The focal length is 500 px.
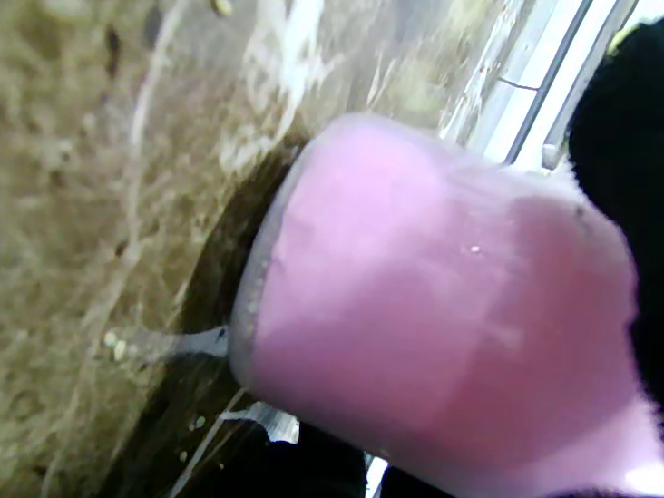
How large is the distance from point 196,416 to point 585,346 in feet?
0.26

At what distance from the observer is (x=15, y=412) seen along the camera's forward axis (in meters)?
0.06

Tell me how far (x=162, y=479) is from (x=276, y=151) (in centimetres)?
7.4

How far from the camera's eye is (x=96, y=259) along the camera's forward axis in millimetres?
62

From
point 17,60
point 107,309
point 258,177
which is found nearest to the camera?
point 17,60

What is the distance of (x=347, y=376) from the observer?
8.2cm

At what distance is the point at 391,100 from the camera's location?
5.38 inches

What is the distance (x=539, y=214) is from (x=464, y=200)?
0.45 inches

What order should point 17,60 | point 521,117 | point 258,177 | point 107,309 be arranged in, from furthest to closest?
point 521,117
point 258,177
point 107,309
point 17,60

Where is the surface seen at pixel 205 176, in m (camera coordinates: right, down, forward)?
(-0.019, -0.011, 0.076)

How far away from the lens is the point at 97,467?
81 millimetres

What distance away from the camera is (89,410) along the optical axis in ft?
0.24

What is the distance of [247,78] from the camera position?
7.6 cm

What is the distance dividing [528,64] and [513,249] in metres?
0.41

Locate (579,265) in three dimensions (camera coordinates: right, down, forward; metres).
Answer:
(0.037, 0.002, 0.075)

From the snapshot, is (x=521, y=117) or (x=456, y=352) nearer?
(x=456, y=352)

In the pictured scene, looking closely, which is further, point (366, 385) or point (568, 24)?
point (568, 24)

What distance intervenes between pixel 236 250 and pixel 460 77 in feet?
0.46

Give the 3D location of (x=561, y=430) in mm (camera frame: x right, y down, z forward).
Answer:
(34, 27, 75)

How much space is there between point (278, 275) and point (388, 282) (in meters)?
0.02

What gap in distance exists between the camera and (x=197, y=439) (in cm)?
11.2

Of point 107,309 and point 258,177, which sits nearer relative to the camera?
point 107,309

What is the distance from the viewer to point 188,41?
62mm
